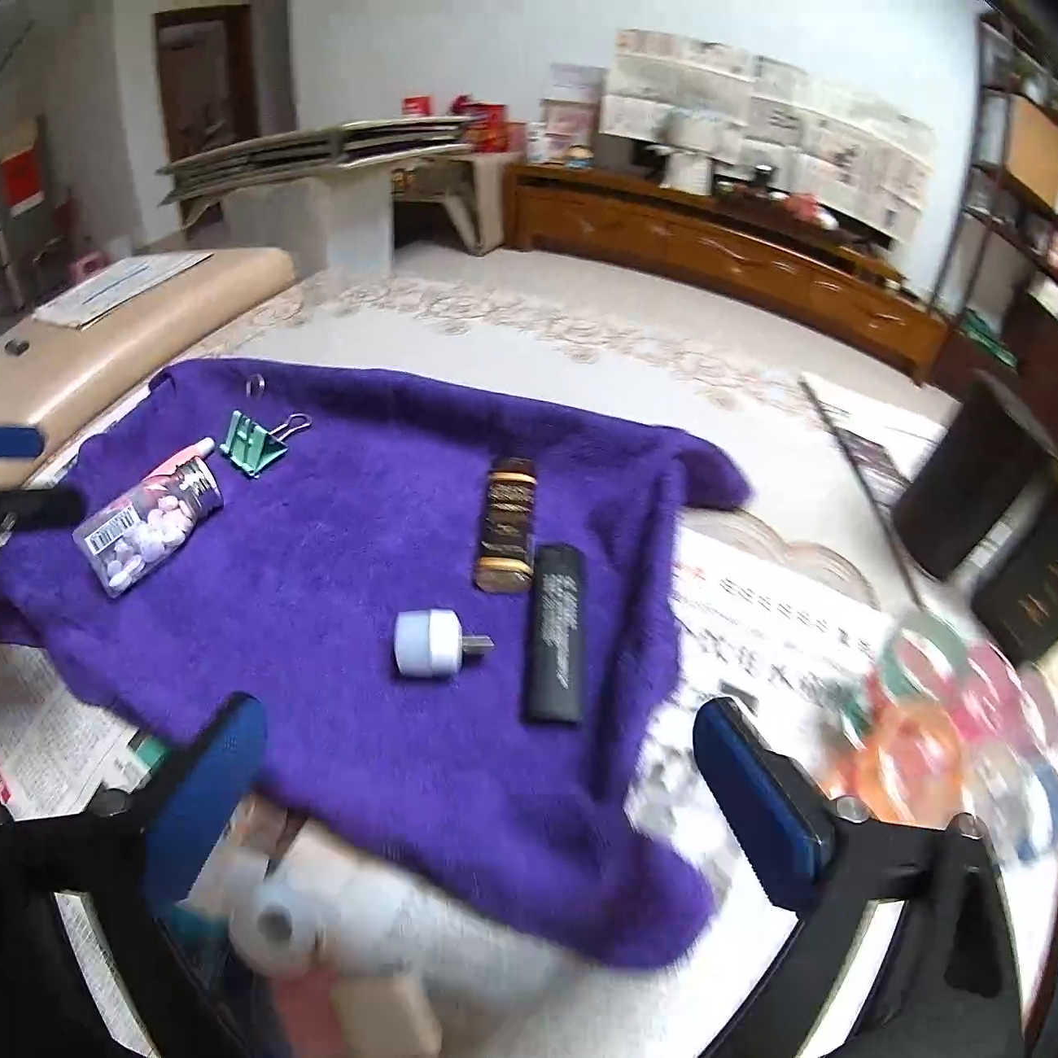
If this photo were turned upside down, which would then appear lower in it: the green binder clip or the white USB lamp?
the green binder clip
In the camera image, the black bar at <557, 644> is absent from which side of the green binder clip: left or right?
left
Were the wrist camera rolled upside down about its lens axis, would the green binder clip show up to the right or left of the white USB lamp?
right
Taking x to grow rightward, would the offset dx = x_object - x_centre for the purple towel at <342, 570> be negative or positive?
negative
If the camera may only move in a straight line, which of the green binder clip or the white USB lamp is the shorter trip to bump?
the white USB lamp
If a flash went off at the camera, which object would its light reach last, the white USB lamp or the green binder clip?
the green binder clip
